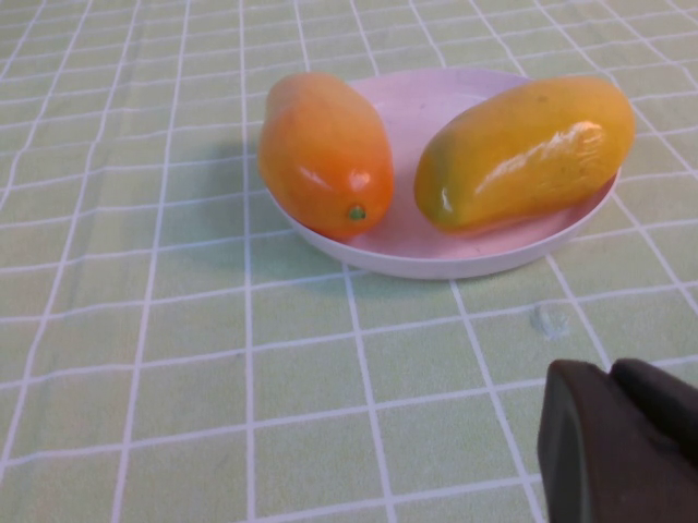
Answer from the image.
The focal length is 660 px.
| farther item, the spot at pixel [484, 39] vs the spot at pixel [117, 354] | the spot at pixel [484, 39] |
| distance camera to the spot at pixel [202, 256] | 336 millimetres |
| more distant of the spot at pixel [410, 59] / the spot at pixel [405, 144] | the spot at pixel [410, 59] |
| closest to lens, the spot at pixel [320, 34] or the spot at pixel [36, 498] | the spot at pixel [36, 498] |
